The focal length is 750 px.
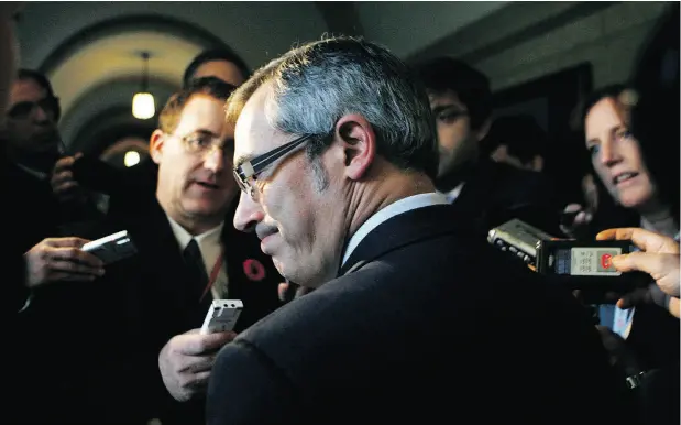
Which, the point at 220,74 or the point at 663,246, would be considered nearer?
the point at 663,246

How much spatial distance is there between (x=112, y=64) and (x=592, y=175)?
3.35ft

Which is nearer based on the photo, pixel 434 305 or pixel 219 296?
pixel 434 305

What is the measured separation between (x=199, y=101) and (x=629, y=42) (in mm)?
938

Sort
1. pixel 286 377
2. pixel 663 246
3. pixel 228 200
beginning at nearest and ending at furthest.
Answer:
pixel 286 377 → pixel 663 246 → pixel 228 200

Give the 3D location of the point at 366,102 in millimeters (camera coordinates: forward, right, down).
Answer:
(758, 27, -111)

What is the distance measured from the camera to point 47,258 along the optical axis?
1.18m

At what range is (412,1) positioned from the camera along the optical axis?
173cm

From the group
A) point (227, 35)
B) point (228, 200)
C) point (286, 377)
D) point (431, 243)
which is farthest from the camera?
point (227, 35)

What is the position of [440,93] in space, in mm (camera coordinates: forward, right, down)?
(1624, 218, -260)

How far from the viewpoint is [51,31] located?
4.87 feet

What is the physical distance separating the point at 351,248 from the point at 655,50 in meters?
1.26

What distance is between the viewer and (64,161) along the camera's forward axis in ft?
4.59

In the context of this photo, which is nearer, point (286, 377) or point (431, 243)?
point (286, 377)

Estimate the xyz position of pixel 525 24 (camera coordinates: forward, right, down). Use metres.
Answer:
(1.70, 0.42, -0.43)

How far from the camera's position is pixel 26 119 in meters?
1.37

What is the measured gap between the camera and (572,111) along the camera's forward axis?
163 centimetres

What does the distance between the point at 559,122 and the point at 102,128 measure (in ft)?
3.18

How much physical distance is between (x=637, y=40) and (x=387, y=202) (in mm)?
1139

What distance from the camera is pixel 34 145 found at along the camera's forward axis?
4.47 ft

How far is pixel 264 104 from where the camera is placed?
80 cm

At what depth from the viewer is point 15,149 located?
131 centimetres

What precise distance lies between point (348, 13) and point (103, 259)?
82cm
